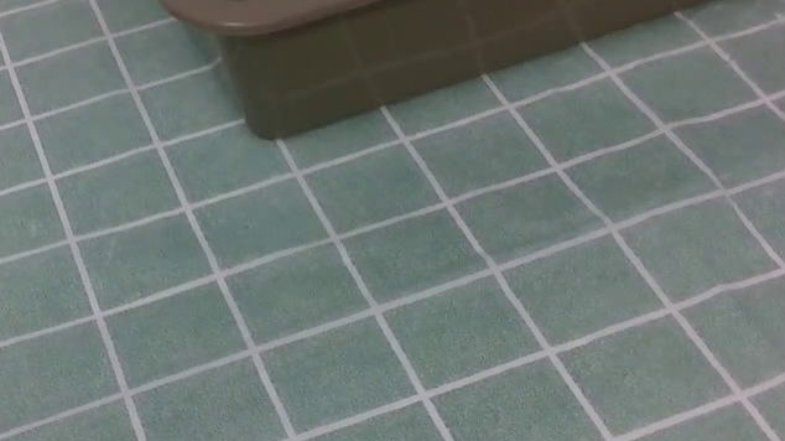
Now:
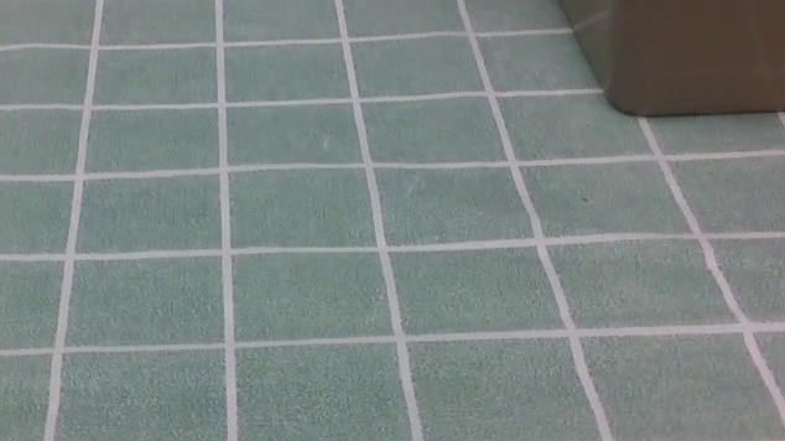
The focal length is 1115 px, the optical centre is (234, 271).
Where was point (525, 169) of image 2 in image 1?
[197, 210]
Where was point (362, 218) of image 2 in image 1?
[76, 292]
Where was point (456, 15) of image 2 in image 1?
[116, 72]
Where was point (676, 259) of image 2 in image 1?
[320, 263]
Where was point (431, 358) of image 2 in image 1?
[153, 403]
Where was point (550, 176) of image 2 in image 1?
[217, 212]
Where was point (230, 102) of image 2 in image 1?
out of view
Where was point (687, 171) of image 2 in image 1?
[319, 180]
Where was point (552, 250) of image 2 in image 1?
[229, 281]
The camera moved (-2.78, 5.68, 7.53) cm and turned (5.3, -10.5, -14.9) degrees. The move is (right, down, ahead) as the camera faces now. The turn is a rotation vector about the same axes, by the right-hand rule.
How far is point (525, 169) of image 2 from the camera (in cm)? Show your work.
Match in image 1: (197, 210)
Lens distortion: small
With the camera's turn undone = (197, 210) rotated by (-5.3, 10.5, 14.9) degrees = (404, 331)
Parallax in y = 331 − 169 = 162 px
Pixels from centre = 331 − 271 = 60 px
Depth = (focal length × move down − pixels from centre × move ahead) ÷ parallax = (1115 × 5.68 − 60 × 7.53) ÷ 162 = (6333.2 − 451.8) ÷ 162 = 5881.4 ÷ 162 = 36.3 cm
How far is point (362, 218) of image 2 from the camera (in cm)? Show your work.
Match in image 1: (76, 292)
Lens distortion: small
With the camera's turn undone = (76, 292) rotated by (-5.3, 10.5, 14.9) degrees = (266, 379)
Parallax in y = 379 − 218 = 161 px
Pixels from centre = 379 − 271 = 108 px
Depth = (focal length × move down − pixels from centre × move ahead) ÷ parallax = (1115 × 5.68 − 108 × 7.53) ÷ 161 = (6333.2 − 813.24) ÷ 161 = 5519.96 ÷ 161 = 34.3 cm
